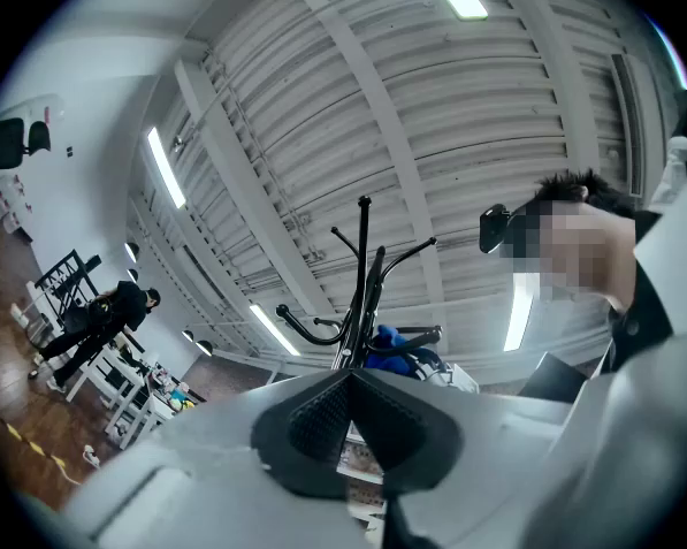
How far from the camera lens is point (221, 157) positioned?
4.834ft

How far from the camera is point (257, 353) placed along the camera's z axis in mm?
4467

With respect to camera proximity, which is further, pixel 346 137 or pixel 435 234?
pixel 435 234

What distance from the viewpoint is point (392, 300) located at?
7.541ft

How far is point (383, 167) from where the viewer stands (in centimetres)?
145.0

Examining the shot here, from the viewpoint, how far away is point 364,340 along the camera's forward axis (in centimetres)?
26.6

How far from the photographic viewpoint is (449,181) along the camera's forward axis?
1.315 meters

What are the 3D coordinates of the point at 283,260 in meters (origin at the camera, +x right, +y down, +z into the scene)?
(-0.730, -0.171, 2.059)

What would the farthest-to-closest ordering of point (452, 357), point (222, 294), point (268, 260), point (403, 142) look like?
1. point (222, 294)
2. point (268, 260)
3. point (452, 357)
4. point (403, 142)

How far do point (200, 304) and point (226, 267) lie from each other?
5.438 feet

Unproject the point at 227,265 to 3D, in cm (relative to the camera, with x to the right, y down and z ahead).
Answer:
(-226.1, -19.6, 303.1)

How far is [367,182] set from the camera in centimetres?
157.4

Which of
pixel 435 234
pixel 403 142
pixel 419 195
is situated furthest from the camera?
pixel 435 234

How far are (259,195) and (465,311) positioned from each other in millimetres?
2994

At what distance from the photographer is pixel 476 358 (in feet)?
6.044

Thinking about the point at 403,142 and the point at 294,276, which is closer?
the point at 403,142

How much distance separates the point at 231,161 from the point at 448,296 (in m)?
3.023

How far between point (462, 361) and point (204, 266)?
4580 mm

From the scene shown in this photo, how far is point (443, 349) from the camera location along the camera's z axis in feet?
6.919

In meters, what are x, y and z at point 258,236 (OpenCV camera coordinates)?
(-1.014, -0.458, 1.939)

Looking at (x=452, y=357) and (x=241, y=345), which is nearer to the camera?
(x=452, y=357)

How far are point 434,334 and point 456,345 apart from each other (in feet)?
9.685

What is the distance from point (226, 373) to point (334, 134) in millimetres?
6187
